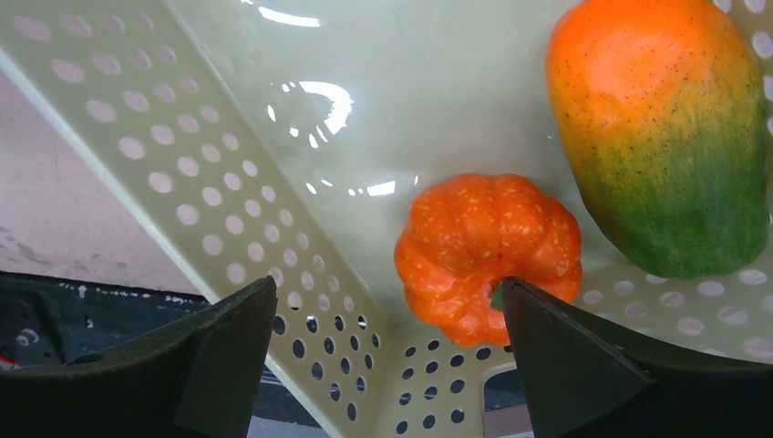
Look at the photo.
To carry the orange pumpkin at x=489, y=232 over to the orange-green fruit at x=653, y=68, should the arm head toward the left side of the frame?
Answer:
no
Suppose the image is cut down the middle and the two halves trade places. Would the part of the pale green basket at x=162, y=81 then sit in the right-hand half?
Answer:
yes
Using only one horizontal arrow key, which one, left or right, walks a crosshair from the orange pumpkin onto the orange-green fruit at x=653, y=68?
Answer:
right
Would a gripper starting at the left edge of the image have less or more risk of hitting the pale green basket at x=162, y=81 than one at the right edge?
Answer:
more
